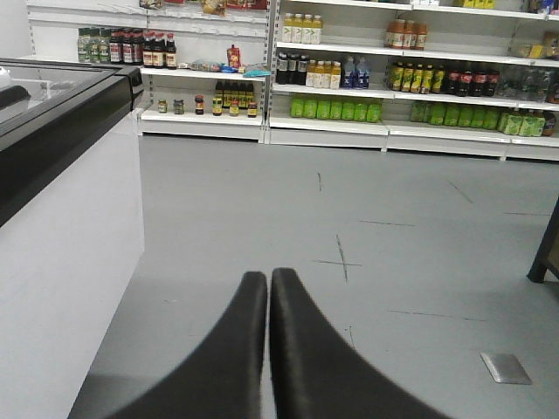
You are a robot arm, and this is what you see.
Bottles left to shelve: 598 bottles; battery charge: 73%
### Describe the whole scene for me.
This looks like a shop or a mock-up of one, with a wide, empty grey floor. White shelves along the back hold rows of bottles and jars, and a white cabinet with a dark top stands on the left. A dark gripper reaches in from the bottom of the view.

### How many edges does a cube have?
Twelve edges

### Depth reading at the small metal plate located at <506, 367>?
1.35 meters

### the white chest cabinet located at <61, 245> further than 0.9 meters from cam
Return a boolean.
false

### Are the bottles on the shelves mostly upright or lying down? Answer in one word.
Upright

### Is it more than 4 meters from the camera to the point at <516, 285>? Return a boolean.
false

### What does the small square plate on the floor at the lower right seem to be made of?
Shiny metal

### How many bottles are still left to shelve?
There are 598 bottles left to shelve.

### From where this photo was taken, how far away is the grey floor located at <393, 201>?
2.43 meters

